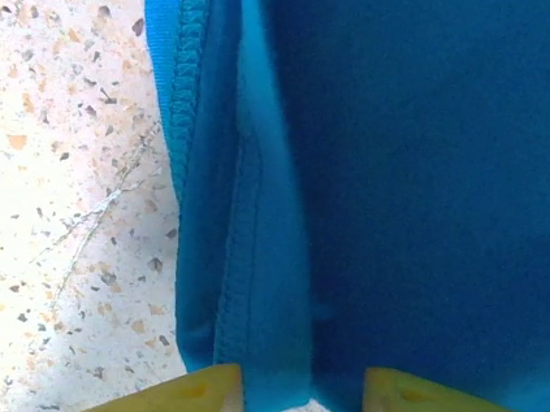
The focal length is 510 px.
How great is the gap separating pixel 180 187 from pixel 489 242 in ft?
0.211

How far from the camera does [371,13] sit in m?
0.094

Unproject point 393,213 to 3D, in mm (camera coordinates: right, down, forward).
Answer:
(24, 2, 101)

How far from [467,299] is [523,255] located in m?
0.014

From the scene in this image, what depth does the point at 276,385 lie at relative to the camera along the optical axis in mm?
105

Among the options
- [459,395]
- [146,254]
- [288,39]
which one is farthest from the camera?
[146,254]

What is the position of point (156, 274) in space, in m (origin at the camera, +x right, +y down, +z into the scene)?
(-0.028, 0.016, 0.122)

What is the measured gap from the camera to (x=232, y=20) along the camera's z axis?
0.099m

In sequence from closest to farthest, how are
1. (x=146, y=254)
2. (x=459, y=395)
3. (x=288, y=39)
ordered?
(x=459, y=395) → (x=288, y=39) → (x=146, y=254)

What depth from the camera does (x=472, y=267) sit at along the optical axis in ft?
0.325

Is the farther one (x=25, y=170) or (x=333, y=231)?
(x=25, y=170)

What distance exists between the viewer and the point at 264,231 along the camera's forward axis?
0.342 ft

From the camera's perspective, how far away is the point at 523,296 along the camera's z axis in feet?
0.317

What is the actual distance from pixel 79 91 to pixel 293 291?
0.218 feet

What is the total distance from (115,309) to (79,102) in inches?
2.01

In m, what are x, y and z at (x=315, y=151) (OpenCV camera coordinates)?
(0.008, -0.011, 0.103)

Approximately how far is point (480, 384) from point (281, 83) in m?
0.073

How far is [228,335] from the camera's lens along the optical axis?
10.2cm

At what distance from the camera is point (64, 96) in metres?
0.118

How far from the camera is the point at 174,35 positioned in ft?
0.333

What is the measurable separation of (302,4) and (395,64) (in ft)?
0.070

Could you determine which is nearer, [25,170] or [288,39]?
[288,39]

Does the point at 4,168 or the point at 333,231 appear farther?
the point at 4,168
